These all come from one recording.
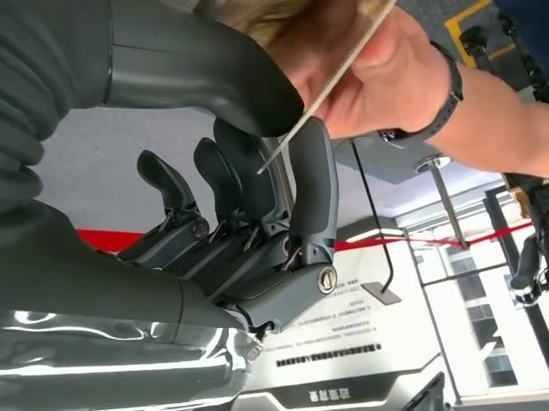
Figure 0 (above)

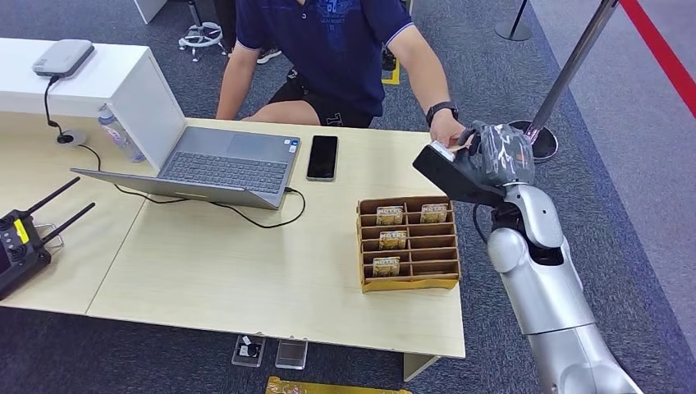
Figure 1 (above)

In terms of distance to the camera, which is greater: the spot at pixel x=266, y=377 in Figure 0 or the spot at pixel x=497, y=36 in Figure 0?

The spot at pixel x=266, y=377 in Figure 0.

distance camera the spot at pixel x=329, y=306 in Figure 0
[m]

5.65 m.

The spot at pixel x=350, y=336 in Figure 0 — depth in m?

5.36 m.

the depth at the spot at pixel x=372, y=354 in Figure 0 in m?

5.14 m.

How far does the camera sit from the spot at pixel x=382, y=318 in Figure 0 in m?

5.23 m.

